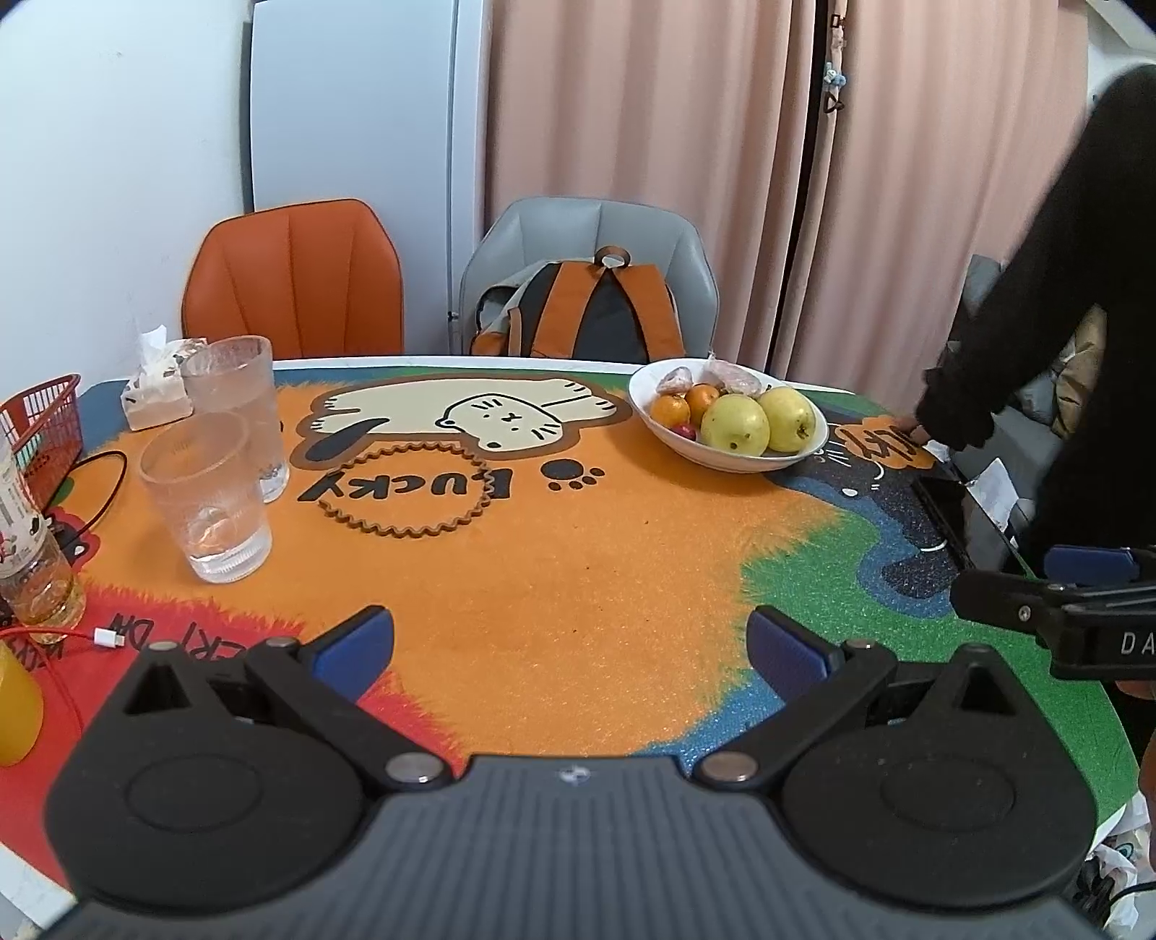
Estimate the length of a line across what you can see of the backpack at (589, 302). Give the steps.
Real size ≈ 34.0 cm
Edge pixels: (482, 296), (676, 307)
Apparent size = √((676 − 482)² + (307 − 296)²) = 194 px
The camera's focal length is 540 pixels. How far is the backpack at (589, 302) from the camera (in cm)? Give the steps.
Distance = focal length × real size ÷ apparent size = 540 × 34.0 ÷ 194 = 94.6 cm
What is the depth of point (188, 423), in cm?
31.6
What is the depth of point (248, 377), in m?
0.34
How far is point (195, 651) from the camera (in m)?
0.27
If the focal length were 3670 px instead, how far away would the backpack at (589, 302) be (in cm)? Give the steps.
Distance = focal length × real size ÷ apparent size = 3670 × 34.0 ÷ 194 = 643.2 cm
